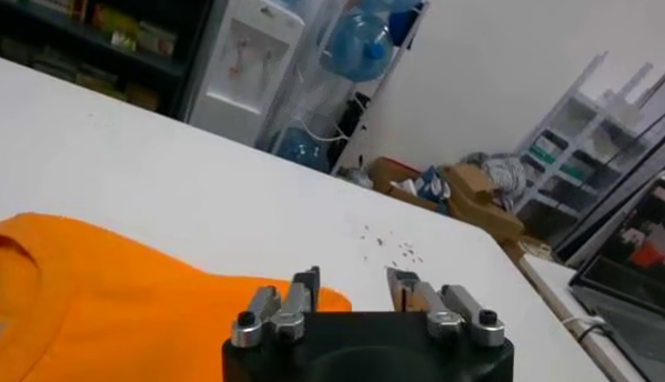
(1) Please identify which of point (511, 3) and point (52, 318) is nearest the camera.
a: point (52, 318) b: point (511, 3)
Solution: a: point (52, 318)
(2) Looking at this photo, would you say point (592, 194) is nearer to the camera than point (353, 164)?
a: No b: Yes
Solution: a: No
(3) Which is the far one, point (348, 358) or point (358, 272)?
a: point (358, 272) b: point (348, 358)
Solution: a: point (358, 272)
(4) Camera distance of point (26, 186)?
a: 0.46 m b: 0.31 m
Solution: b: 0.31 m
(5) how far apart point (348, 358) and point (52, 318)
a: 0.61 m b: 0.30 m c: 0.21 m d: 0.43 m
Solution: c: 0.21 m
